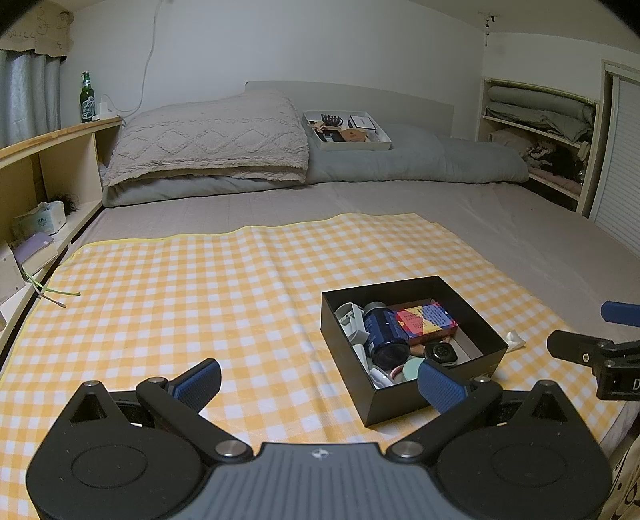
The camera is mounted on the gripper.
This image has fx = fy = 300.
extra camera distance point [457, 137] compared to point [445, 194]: 17.0 inches
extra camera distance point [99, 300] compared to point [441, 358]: 2.5 inches
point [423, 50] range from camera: 45.3 inches
